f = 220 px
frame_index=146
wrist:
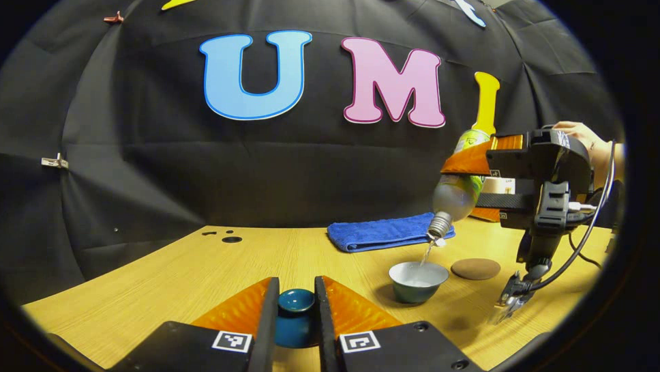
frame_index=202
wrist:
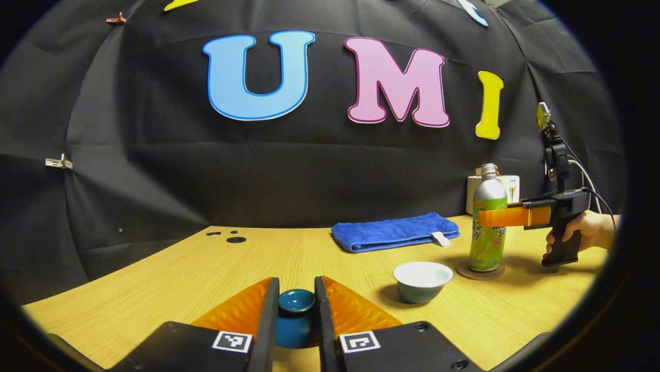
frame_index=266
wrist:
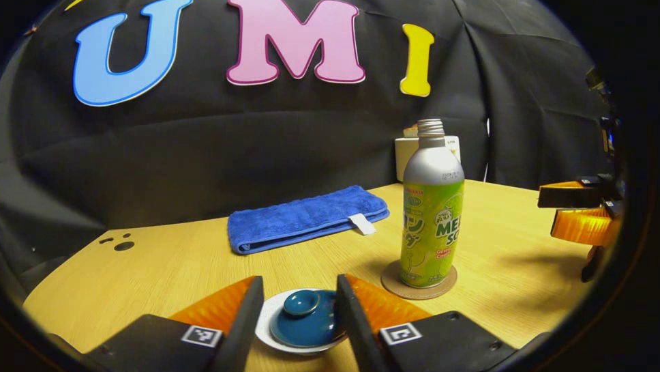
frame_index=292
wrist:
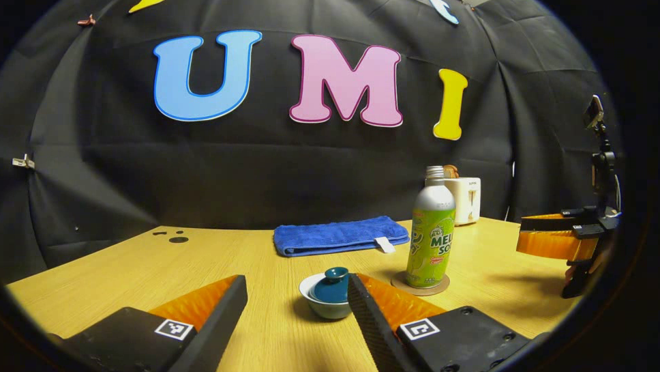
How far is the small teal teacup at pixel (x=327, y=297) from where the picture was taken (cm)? It's about 20.0cm away.
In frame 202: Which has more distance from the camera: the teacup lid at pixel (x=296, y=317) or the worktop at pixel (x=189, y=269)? The worktop.
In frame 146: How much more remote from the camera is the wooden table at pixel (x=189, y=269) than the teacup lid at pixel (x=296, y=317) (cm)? It's 20.1cm deeper.
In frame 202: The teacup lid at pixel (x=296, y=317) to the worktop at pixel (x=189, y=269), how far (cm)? Best guess: 30.6cm.
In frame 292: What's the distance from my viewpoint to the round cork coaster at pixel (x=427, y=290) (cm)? About 25.9cm from the camera.
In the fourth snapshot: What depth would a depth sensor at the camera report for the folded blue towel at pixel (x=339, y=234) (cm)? Approximately 52.8cm.
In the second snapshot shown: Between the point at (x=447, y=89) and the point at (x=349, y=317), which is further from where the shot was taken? The point at (x=447, y=89) lies farther out.
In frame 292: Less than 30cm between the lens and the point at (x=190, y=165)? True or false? False.
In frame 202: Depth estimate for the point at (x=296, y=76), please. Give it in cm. It's 52.1cm away.
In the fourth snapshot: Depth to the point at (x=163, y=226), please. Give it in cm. Estimated at 52.2cm.
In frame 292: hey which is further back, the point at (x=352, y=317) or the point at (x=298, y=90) The point at (x=298, y=90) is further.
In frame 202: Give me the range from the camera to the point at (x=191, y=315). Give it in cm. The camera is 17.5cm from the point at (x=191, y=315).
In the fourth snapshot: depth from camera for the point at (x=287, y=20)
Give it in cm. Roughly 48.8cm.
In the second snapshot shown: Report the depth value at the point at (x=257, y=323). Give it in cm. 8.0cm, roughly.
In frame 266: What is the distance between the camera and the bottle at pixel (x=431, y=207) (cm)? Around 18.1cm.
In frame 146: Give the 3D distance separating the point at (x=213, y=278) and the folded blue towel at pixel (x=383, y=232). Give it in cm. roughly 39.9cm
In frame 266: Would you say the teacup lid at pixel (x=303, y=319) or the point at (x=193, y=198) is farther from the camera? The point at (x=193, y=198), I'd say.
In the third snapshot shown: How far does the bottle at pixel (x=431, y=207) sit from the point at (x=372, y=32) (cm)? approx 63.5cm
